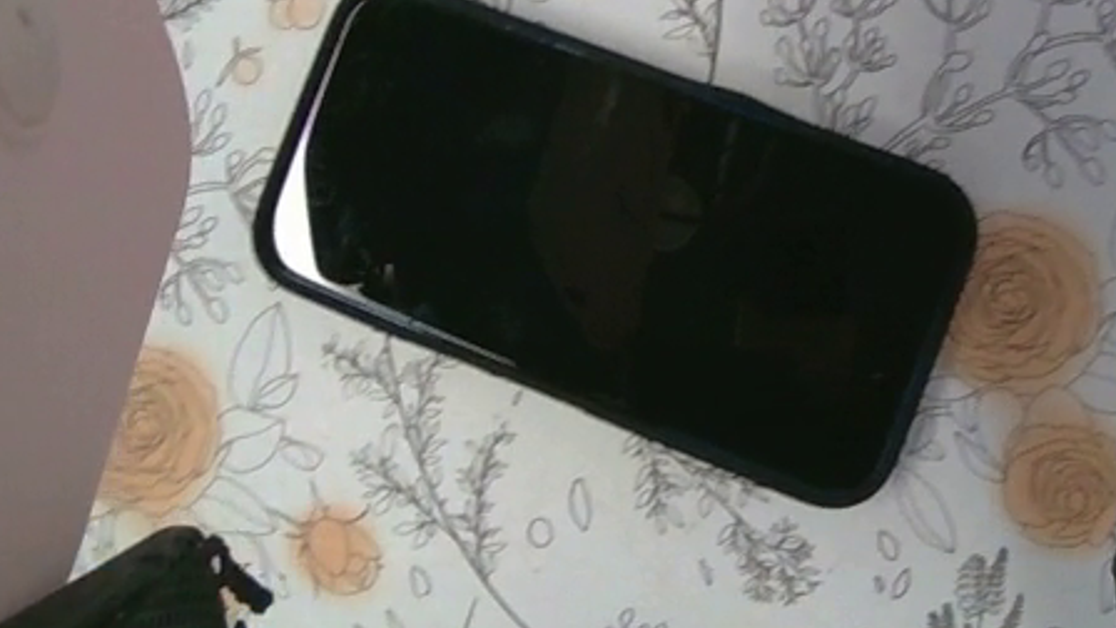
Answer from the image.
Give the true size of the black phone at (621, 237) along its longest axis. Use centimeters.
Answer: Estimated 15.2 cm.
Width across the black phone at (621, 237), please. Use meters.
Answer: Maybe 0.075 m.
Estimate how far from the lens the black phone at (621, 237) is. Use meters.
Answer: Approximately 0.234 m.
